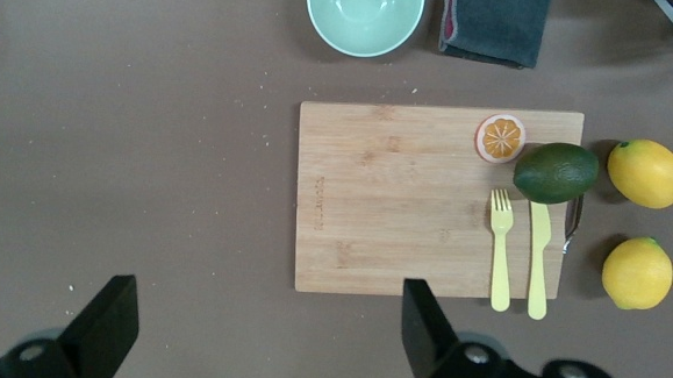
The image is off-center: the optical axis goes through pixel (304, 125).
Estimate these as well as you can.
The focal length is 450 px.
Along the camera axes (x right, y down, z forward), how far is the avocado from the camera in each direction? Give signed values in cm.
Answer:
(26.3, 5.0, 46.8)
Relative to the camera, where is the orange slice? Axes are x right, y down, z forward; units are cm.
Answer:
(22.7, 1.0, 51.5)
